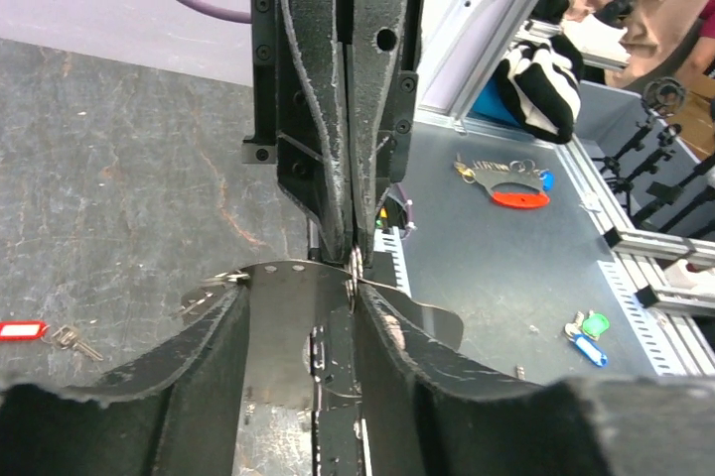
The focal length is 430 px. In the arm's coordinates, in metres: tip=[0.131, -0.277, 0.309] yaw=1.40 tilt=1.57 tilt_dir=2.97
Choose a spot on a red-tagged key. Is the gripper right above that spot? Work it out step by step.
Red-tagged key: at (13, 329)
Spot straight below the gripper: (299, 292)
Error right in the picture: about -0.223 m
Error up in the picture: about 0.109 m (measured in the arm's xy plane; from this camera angle, the point appears below the landing spot)
Picture right, in the arm's axes = (cos(yaw), sin(yaw)) = (cos(1.40), sin(1.40)) = (0.170, 0.985)
Picture up, in the arm's axes = (-sin(yaw), cos(yaw)) = (-0.985, 0.170)
Move = error right * picture right + error up * picture up = -0.223 * (0.170, 0.985) + 0.109 * (-0.985, 0.170) = (-0.145, -0.201) m
Target = tip + move = (0.131, -0.277) + (-0.145, -0.201) = (-0.014, -0.478) m
Distance to move = sqrt((-0.145)^2 + (-0.201)^2) = 0.248 m
Lined up (within 0.02 m)? 0.248 >= 0.02, so no
